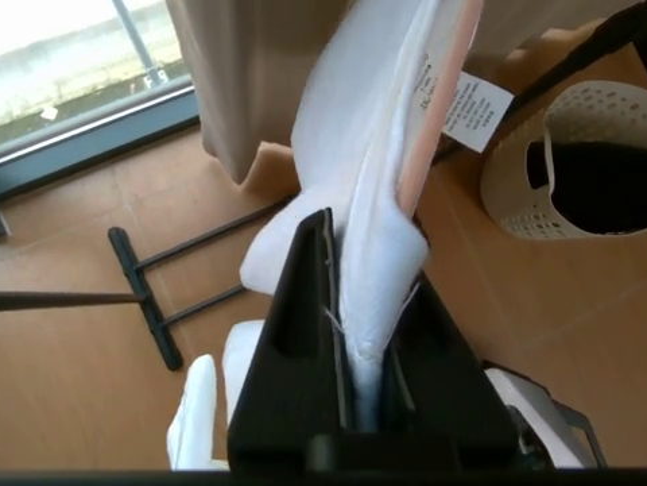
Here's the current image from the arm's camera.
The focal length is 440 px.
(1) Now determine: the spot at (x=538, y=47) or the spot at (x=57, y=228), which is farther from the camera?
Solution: the spot at (x=538, y=47)
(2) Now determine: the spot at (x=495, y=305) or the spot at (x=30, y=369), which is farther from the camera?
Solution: the spot at (x=495, y=305)
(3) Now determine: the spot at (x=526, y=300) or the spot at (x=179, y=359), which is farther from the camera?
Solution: the spot at (x=526, y=300)
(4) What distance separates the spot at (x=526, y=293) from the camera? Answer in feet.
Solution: 4.3 ft
